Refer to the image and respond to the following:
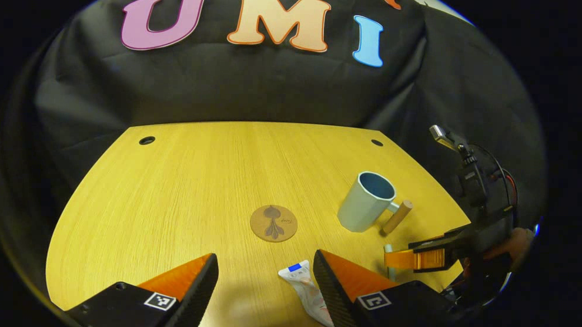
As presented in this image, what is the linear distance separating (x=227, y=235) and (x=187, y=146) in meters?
0.35

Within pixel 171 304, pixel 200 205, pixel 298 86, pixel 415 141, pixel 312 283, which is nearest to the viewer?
pixel 171 304

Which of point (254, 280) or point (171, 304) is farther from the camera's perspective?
point (254, 280)

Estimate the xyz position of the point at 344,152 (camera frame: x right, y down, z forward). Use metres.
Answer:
(0.163, -0.038, 0.559)

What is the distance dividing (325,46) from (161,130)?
0.73 metres

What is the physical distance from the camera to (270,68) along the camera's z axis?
61.6cm

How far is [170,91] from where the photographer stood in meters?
0.54

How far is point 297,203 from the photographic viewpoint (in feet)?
1.05

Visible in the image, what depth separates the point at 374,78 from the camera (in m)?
0.74

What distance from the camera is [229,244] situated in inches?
8.79

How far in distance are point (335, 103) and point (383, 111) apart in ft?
0.99

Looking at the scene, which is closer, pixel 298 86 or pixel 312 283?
pixel 312 283

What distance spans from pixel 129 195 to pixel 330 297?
15.21 inches

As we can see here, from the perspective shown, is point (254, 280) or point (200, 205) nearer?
point (254, 280)

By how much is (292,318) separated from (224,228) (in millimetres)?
173

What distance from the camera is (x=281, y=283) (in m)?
0.19

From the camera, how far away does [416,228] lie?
30.7 cm

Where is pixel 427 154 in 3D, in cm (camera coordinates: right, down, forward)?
(75.4, -7.5, 83.1)

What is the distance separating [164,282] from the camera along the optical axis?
69 millimetres

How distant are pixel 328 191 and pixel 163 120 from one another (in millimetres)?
669

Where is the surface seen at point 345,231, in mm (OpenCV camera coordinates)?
(94, 124, 283)

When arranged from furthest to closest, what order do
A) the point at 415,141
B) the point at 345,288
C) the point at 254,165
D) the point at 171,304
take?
the point at 415,141, the point at 254,165, the point at 345,288, the point at 171,304

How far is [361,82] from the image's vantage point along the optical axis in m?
0.74
